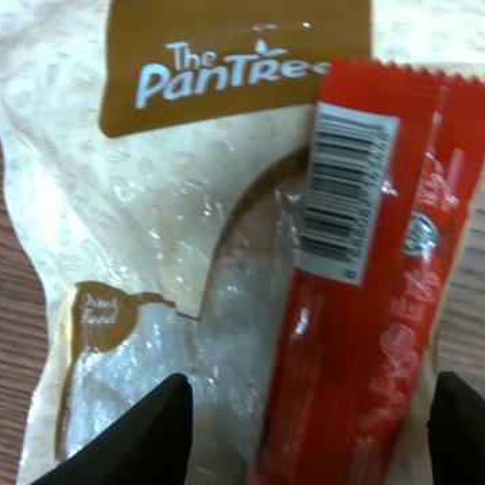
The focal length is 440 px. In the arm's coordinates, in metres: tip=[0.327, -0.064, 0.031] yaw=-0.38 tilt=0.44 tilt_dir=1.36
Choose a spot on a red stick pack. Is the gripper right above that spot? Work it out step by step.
Red stick pack: at (406, 120)
Where the gripper would land: (300, 398)
Offset right in the image ≈ 0.020 m
Offset up in the image ≈ 0.057 m
Image right, in the arm's axes = (cos(yaw), sin(yaw)) = (cos(-0.38), sin(-0.38)) = (0.929, -0.371)
Image up, in the arm's axes = (-sin(yaw), cos(yaw)) = (0.371, 0.929)
Move = offset right · image right + offset up · image up = 0.020 · (0.929, -0.371) + 0.057 · (0.371, 0.929) = (0.040, 0.046) m
New position = tip + move = (0.327, -0.064) + (0.040, 0.046) = (0.367, -0.018) m
Distance to move = √(0.040² + 0.046²) = 0.061 m
Lined up (within 0.02 m)? 0.061 ≥ 0.02, so no
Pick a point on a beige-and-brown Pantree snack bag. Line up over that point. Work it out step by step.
Beige-and-brown Pantree snack bag: at (148, 94)
Where the gripper would land: (300, 398)
Offset right in the image ≈ -0.037 m
Offset up in the image ≈ 0.069 m
Image right, in the arm's axes = (cos(yaw), sin(yaw)) = (cos(-0.38), sin(-0.38)) = (0.929, -0.371)
Image up, in the arm's axes = (-sin(yaw), cos(yaw)) = (0.371, 0.929)
Move = offset right · image right + offset up · image up = -0.037 · (0.929, -0.371) + 0.069 · (0.371, 0.929) = (-0.009, 0.078) m
New position = tip + move = (0.327, -0.064) + (-0.009, 0.078) = (0.318, 0.014) m
Distance to move = √((-0.009)² + 0.078²) = 0.079 m
Lined up before moving (within 0.02 m)? 0.079 ≥ 0.02, so no
